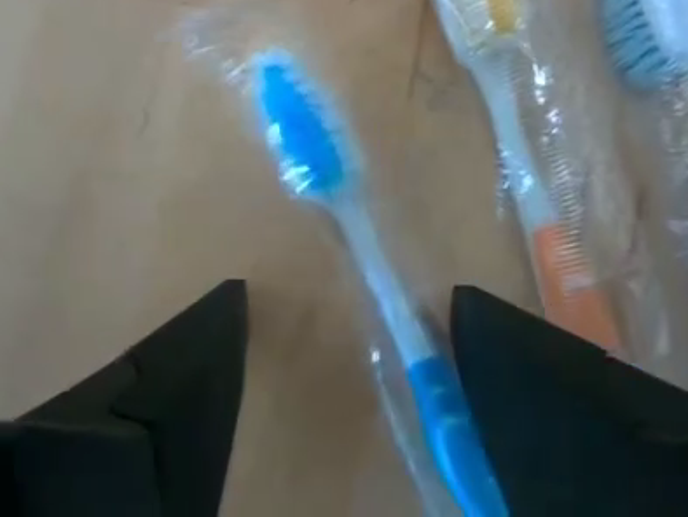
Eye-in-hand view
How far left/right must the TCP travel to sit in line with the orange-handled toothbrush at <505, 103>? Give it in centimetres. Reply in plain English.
2.9 centimetres to the right, roughly.
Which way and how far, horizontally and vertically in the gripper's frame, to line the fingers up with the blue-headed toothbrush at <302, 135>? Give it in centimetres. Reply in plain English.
The gripper should go 0.9 centimetres to the left and 3.2 centimetres up.
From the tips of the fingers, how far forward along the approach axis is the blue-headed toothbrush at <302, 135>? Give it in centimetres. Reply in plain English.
Looks like 0.8 centimetres.
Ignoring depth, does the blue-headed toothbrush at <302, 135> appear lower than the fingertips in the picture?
No.
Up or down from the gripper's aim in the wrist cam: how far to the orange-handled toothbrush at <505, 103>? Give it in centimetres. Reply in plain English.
Should be 3.7 centimetres up.
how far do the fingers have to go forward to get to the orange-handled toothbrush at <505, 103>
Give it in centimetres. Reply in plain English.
1.1 centimetres from the fingertips.
